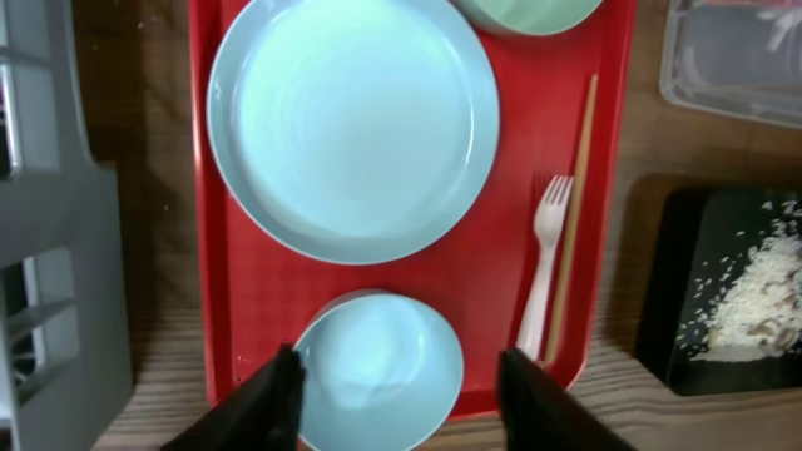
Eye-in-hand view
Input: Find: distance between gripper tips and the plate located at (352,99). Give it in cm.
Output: 21.3
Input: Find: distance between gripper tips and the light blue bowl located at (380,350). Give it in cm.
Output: 22.3
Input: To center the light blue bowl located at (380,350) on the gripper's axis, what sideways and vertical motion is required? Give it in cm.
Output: left by 1.6, down by 14.8
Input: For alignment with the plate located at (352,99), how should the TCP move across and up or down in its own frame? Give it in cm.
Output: left by 3.2, up by 2.9
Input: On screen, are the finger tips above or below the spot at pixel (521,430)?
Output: above
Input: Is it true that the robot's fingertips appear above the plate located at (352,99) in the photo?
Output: no
